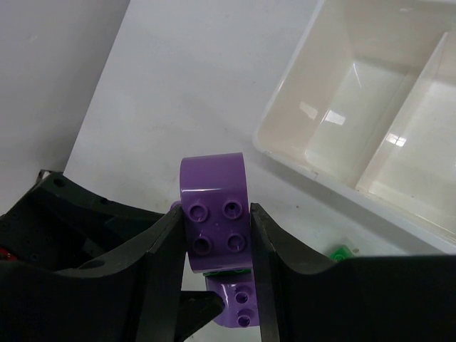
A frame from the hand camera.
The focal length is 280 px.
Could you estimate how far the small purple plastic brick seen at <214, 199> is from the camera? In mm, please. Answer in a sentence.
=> Relative to the camera, the small purple plastic brick seen at <214, 199> sits at a depth of 131mm.
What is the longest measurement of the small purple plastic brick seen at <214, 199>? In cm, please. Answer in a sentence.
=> The maximum extent of the small purple plastic brick seen at <214, 199> is roughly 5.7cm.
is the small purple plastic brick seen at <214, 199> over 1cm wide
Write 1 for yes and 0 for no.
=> 1
